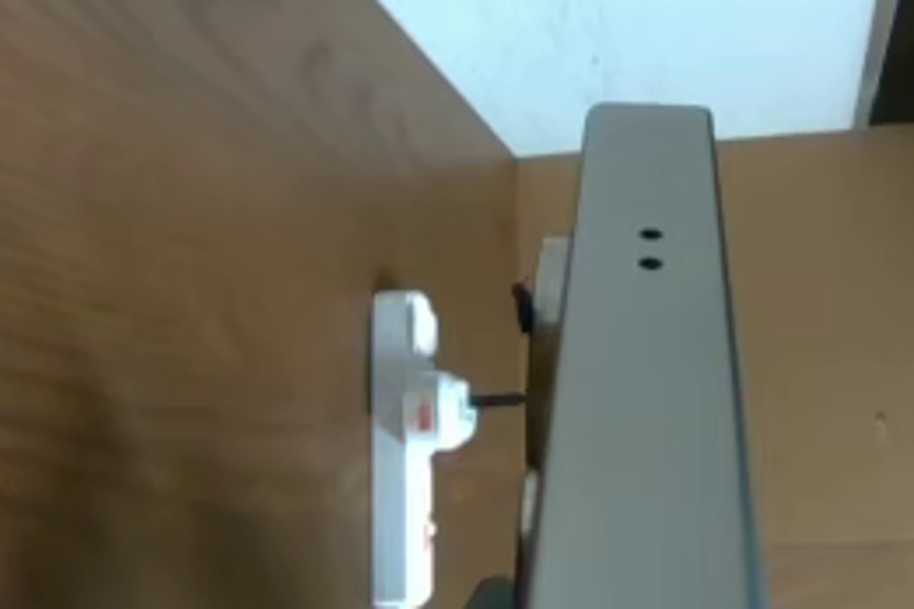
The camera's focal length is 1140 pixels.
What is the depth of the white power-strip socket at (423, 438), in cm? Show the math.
Real size ≈ 20.5 cm
Edges: (423, 295), (423, 603)
Size in pixels = 603 − 295 = 308 px
Depth = focal length × real size / size in pixels = 1140 × 20.5 / 308 = 75.9 cm
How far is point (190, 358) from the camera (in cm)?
52.1
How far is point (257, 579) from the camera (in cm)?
57.2
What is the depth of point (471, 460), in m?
0.993
